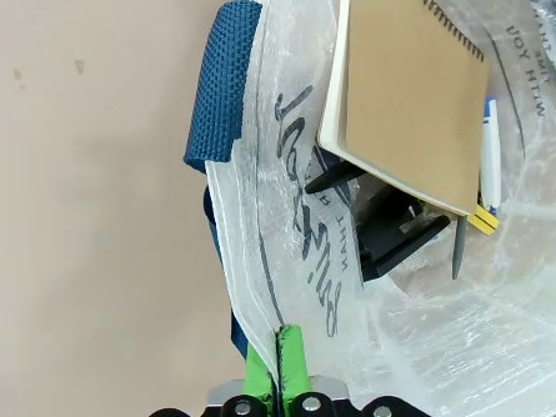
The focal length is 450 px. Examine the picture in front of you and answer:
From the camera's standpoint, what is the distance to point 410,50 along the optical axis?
0.242 metres

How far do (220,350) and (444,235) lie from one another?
0.215 m

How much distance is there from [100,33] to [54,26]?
1.73 inches

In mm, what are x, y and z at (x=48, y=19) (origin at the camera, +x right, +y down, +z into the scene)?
(-197, -164, 330)

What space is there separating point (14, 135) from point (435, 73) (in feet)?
1.086

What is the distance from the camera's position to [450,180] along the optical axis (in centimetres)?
30.5

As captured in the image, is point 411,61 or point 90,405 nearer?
point 411,61

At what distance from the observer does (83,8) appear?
333mm

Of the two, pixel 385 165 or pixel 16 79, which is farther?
pixel 16 79

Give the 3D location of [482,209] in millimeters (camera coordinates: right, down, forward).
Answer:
(174, -1, 359)

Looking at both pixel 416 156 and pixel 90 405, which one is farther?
pixel 90 405

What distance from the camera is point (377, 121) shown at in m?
0.221

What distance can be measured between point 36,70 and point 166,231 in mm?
180

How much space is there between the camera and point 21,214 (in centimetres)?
34.5

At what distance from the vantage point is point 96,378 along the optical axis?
366 mm

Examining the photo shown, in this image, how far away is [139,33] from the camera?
0.343 m

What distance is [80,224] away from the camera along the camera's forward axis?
13.88 inches

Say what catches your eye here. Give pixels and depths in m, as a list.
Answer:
- notebook [412, 94]: 0.247 m
- pen [492, 155]: 0.342 m
